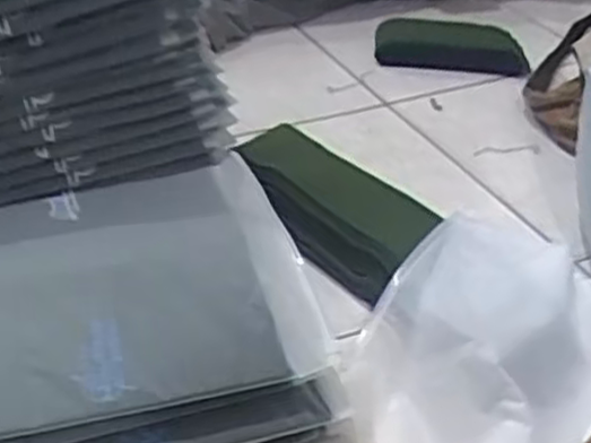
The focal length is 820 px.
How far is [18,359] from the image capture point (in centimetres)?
64.9

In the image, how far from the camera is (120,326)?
0.671m

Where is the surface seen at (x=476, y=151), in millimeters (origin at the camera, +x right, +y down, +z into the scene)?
(245, -94, 1132)

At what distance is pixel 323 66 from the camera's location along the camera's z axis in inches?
51.93

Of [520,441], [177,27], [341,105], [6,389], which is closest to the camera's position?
[6,389]

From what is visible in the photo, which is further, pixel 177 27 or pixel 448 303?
pixel 177 27

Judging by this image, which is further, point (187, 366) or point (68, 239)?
point (68, 239)

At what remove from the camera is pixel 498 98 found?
1.261 meters

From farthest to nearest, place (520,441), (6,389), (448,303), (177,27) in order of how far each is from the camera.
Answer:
1. (177,27)
2. (448,303)
3. (520,441)
4. (6,389)

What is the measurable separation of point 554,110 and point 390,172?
0.756 ft

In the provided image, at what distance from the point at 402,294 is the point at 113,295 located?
27.4 centimetres

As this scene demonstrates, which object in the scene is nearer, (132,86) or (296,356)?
(296,356)

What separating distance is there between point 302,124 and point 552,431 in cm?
59.3

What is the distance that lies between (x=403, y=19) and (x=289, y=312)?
84.7 cm

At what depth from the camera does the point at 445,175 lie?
108.1 centimetres

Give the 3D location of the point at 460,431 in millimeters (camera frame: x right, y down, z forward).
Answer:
(139, 177, 700)

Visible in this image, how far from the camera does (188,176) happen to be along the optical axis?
2.784 ft

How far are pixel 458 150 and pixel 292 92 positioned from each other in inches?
10.80

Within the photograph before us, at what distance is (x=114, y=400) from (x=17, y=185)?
34.7 cm

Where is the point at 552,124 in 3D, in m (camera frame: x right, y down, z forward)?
(0.339, -0.128, 1.108)

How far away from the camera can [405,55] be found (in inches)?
52.08

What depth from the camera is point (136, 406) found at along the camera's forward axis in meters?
0.639

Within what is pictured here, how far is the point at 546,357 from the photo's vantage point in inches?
29.46
